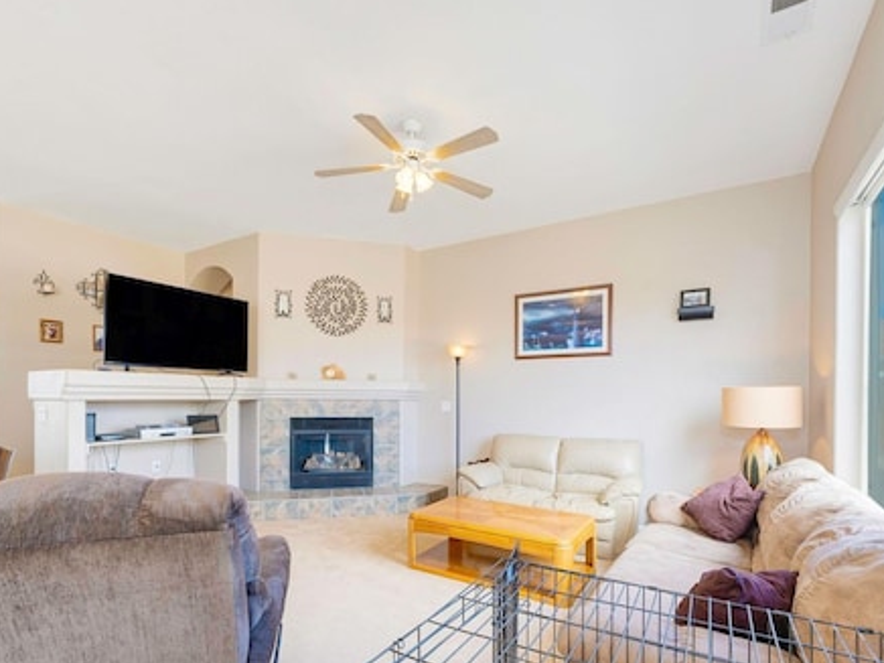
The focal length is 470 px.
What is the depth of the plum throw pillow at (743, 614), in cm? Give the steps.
Endpoints: (677, 604), (791, 612)
Physical size ≈ 31.3 cm
Size in pixels = √((791 - 677)² + (612 - 604)²) = 114 px
Depth = focal length × physical size / size in pixels = 470 × 31.3 / 114 = 129.0 cm
